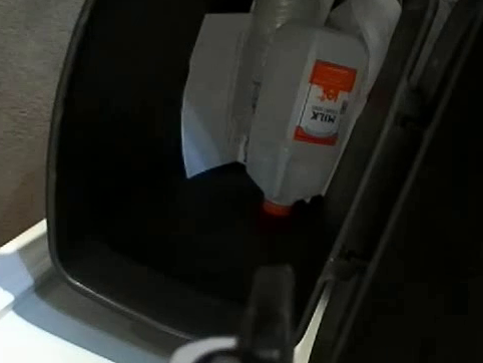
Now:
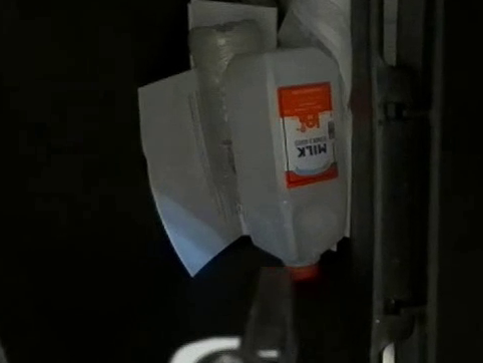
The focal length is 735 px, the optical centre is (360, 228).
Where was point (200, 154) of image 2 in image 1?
[230, 84]
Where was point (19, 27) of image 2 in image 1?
out of view
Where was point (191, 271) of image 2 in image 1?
[188, 173]
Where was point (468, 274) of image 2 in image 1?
[408, 249]
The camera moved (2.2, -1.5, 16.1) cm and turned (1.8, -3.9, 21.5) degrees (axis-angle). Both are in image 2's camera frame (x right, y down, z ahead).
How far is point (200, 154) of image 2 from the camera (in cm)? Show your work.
Match in image 1: (230, 84)
Lens distortion: small
With the camera's turn undone = (230, 84) rotated by (-1.8, 3.9, -21.5) degrees = (242, 156)
Shift in x = 242 - 200 = 42 px
Pixels from centre = 242 - 360 = -118 px
Depth = (focal length * move right - pixels from centre * move ahead) / shift = (735 * 2.2 - (-118) * 16.1) / 42 = (1617 - (-1899.8)) / 42 = 3516.8 / 42 = 83.7 cm
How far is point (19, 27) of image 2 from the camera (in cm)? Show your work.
Match in image 1: out of view, so can't triangulate
Estimated depth ~ 48.9 cm
